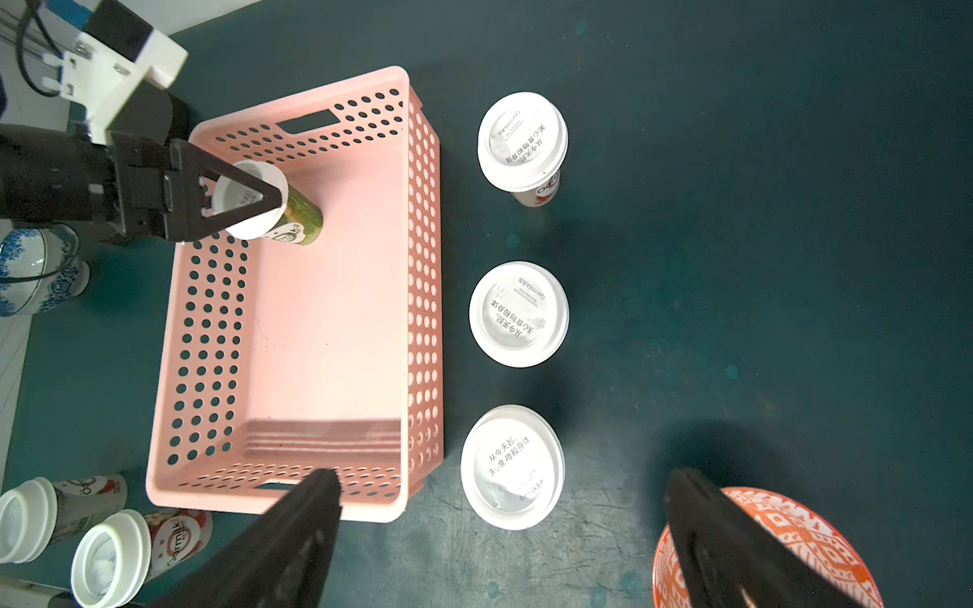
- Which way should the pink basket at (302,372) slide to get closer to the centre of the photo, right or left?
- Right.
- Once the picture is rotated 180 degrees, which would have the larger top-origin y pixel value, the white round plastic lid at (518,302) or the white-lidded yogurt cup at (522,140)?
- The white-lidded yogurt cup.
